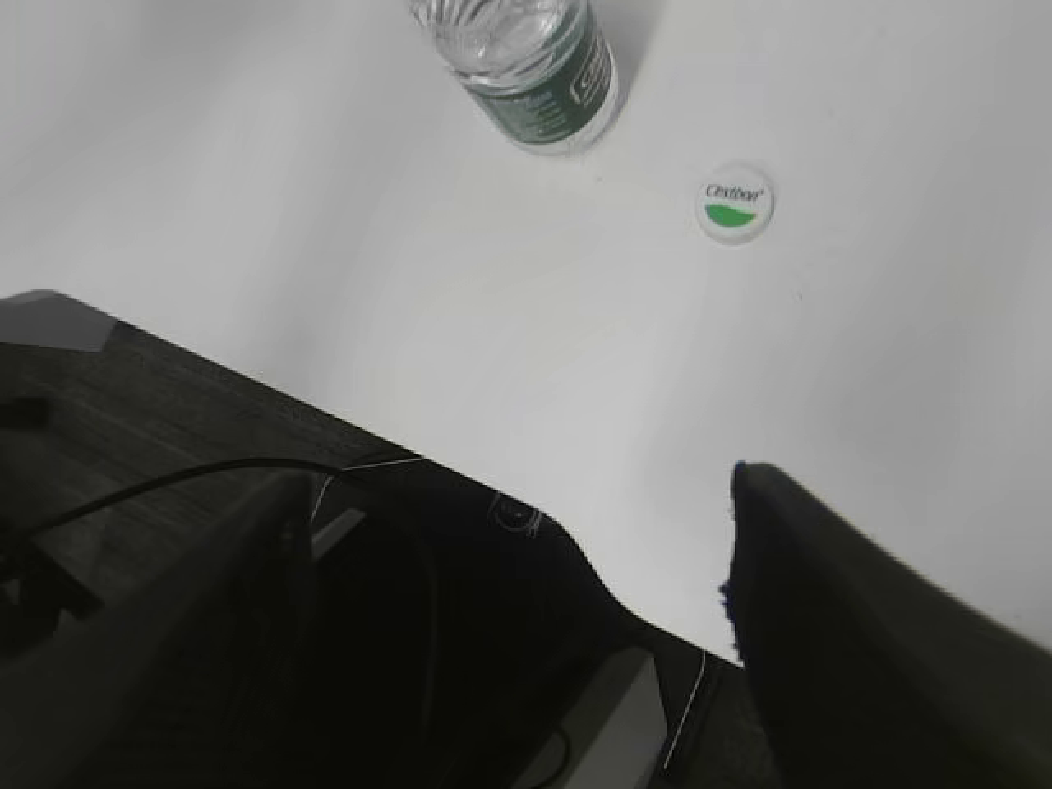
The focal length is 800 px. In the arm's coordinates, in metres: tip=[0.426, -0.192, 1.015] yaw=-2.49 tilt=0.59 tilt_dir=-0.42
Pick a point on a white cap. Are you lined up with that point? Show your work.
White cap: pixel (735, 198)
Spot straight below the gripper: (683, 465)
Error right in the image ≈ 0.026 m
Error up in the image ≈ 0.113 m
Image right, in the arm's axes = (cos(yaw), sin(yaw)) = (cos(-2.49), sin(-2.49)) = (-0.795, -0.606)
Image up, in the arm's axes = (-sin(yaw), cos(yaw)) = (0.606, -0.795)
Move = error right · image right + error up · image up = 0.026 · (-0.795, -0.606) + 0.113 · (0.606, -0.795) = (0.048, -0.106) m
Goal = tip + move = (0.426, -0.192) + (0.048, -0.106) = (0.474, -0.298) m
Length of the move = √(0.048² + (-0.106)²) = 0.116 m
Lined up (within 0.02 m)? 0.116 ≥ 0.02, so no
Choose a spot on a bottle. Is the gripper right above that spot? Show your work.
Bottle: pixel (531, 58)
Spot straight below the gripper: (683, 465)
Error right in the image ≈ -0.040 m
Error up in the image ≈ 0.146 m
Image right, in the arm's axes = (cos(yaw), sin(yaw)) = (cos(-2.49), sin(-2.49)) = (-0.795, -0.606)
Image up, in the arm's axes = (-sin(yaw), cos(yaw)) = (0.606, -0.795)
Move = error right · image right + error up · image up = -0.040 · (-0.795, -0.606) + 0.146 · (0.606, -0.795) = (0.120, -0.092) m
Goal = tip + move = (0.426, -0.192) + (0.120, -0.092) = (0.546, -0.284) m
Length of the move = √(0.120² + (-0.092)²) = 0.151 m
Lined up (within 0.02 m)? 0.151 ≥ 0.02, so no
